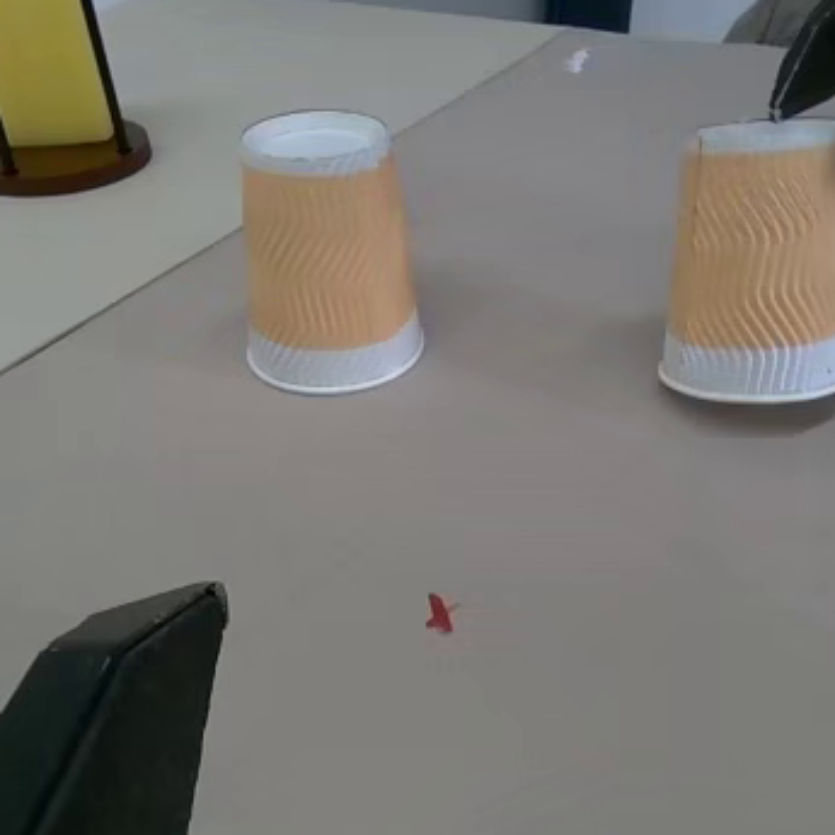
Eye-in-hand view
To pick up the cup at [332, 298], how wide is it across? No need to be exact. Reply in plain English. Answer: About 2 inches, judging by the image.
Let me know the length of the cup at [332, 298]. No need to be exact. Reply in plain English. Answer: Maybe 4 inches.
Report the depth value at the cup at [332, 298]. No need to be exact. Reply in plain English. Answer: It's roughly 13 inches from the lens.
